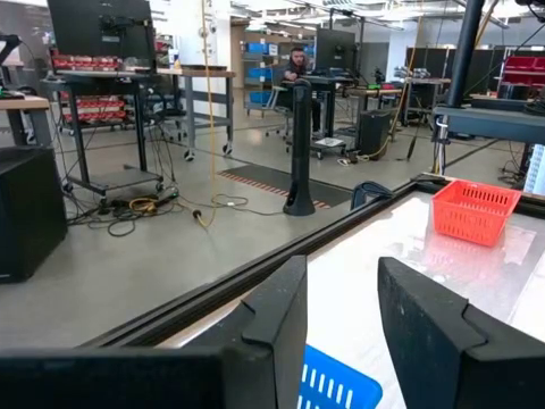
If you measured from the camera, how much farther would pixel (186, 67) be than pixel (475, 247)? -> around 3.51 metres
What distance separates pixel (73, 302) from pixel (211, 143)? -> around 3.18 metres
Verify: pixel (38, 153) has smaller depth from the camera than pixel (318, 222). -> yes
whether pixel (73, 302) is farther from the viewer than pixel (366, 198) -> yes
Camera-to-pixel (211, 143) range? -> around 4.79 metres
Distance, pixel (475, 247) to pixel (186, 67)? -> around 4.00 metres
